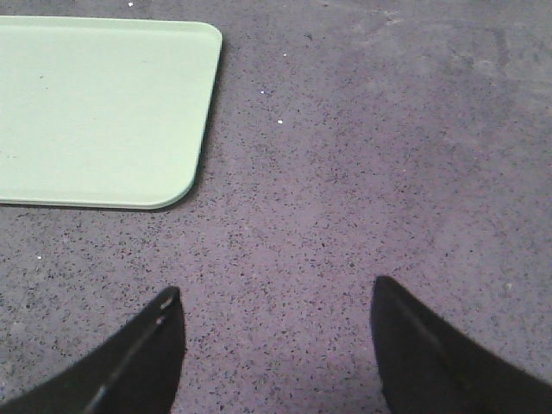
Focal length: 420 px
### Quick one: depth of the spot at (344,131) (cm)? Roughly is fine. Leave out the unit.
41

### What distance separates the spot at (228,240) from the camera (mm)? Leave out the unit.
330

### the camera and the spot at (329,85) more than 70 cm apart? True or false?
False

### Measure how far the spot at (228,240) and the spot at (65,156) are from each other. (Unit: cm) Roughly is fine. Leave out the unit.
17

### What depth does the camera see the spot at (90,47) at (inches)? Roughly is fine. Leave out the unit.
19

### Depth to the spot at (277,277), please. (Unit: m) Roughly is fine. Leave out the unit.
0.31

